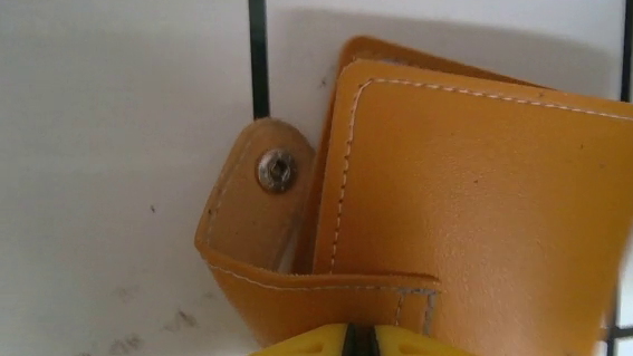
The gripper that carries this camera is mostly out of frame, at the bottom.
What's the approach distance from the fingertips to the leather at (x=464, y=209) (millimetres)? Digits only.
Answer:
9
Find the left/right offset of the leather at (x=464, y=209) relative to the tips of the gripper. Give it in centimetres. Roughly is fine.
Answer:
right: 2
